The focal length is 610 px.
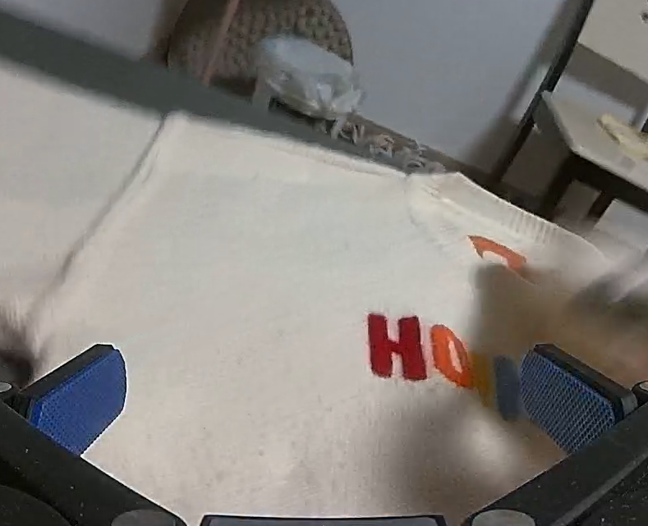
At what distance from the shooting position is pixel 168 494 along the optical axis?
0.748ft

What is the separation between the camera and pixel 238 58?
1516mm

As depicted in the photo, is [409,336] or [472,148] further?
[472,148]

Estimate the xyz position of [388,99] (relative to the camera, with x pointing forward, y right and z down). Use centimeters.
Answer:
(170.2, 18.2, -45.9)

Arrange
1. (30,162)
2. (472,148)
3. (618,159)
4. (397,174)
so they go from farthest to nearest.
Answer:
(472,148) > (618,159) > (397,174) > (30,162)

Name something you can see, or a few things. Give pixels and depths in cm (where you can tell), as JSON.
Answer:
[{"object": "woven round stool", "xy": [257, 35]}, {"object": "grey chair", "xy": [586, 132], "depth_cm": 129.8}, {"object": "cream knit sweater", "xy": [257, 257], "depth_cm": 38.2}]

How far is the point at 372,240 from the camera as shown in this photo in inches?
17.44

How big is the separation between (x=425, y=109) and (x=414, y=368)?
4.784 ft

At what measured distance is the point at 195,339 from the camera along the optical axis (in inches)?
12.15

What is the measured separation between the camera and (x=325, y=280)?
386 millimetres

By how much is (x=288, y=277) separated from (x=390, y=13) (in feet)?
4.524

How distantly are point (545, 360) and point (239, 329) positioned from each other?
221 mm

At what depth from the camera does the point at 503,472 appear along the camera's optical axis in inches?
12.15

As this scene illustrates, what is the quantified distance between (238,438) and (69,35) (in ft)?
1.521

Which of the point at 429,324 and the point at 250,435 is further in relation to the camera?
the point at 429,324

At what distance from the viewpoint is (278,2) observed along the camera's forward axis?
1516 millimetres

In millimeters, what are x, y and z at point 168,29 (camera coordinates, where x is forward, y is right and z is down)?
(1572, -428, -634)

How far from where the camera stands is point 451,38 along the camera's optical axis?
5.186 ft
